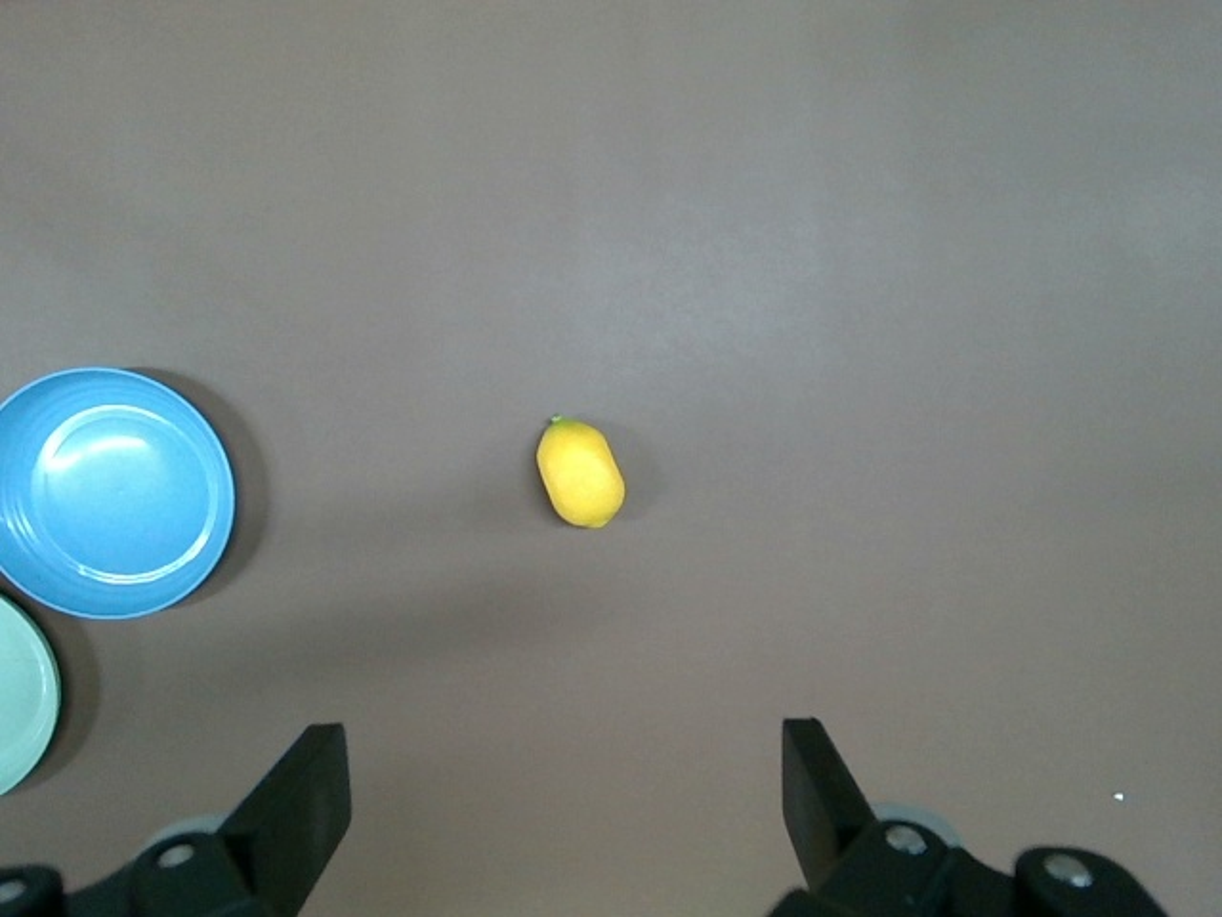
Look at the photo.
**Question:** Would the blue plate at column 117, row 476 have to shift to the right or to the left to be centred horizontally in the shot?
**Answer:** right

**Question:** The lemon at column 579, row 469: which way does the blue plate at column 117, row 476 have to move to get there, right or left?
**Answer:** right

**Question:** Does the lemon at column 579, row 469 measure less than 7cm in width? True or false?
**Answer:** true

